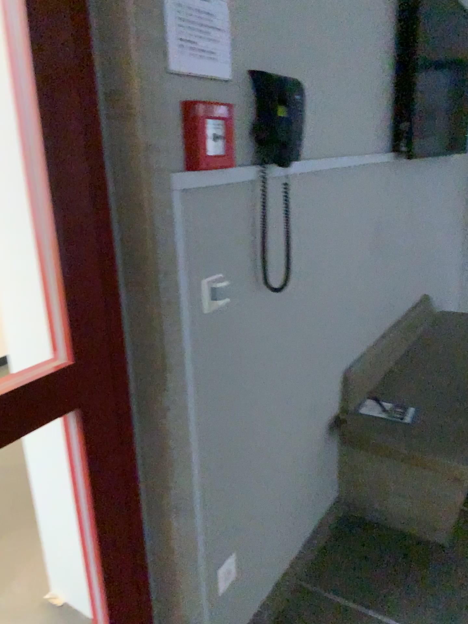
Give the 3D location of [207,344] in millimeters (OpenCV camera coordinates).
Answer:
(-62, 93, 1255)

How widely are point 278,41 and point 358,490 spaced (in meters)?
1.66

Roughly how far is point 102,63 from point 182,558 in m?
1.09

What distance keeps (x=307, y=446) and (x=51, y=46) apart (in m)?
1.54

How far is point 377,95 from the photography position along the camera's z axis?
7.15ft

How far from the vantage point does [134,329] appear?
1.06 metres

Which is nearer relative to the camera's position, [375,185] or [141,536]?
[141,536]

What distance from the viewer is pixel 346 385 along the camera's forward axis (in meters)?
2.15

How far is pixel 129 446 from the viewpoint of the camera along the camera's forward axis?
113cm

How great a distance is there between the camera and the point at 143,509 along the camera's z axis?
46.0 inches

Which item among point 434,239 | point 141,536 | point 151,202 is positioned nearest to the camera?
point 151,202

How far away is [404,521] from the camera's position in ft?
6.59

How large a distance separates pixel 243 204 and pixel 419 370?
1.42 meters

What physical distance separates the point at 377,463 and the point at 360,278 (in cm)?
77

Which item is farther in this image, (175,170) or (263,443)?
(263,443)

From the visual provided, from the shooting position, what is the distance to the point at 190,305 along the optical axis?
1.19 meters

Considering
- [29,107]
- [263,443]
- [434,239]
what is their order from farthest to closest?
[434,239]
[263,443]
[29,107]

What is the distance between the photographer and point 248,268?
55.4 inches

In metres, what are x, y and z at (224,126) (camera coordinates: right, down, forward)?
(-0.02, -0.38, 1.12)

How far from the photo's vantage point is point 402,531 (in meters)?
2.02

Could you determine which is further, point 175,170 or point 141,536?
point 141,536

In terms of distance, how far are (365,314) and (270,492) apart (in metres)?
1.00

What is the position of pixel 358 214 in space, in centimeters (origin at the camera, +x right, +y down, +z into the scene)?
(51, -37, 213)
